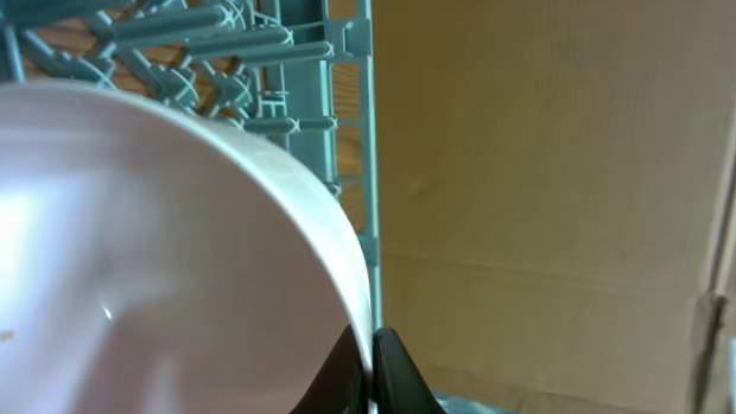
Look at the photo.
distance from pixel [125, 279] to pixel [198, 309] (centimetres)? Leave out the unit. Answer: 2.9
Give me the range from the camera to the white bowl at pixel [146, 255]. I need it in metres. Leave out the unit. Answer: 0.142
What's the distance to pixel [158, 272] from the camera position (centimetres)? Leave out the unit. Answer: 14.5
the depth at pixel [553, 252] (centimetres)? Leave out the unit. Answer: 49.4
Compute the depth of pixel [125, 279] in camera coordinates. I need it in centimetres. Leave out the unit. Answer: 14.1
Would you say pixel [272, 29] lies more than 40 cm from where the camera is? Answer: no
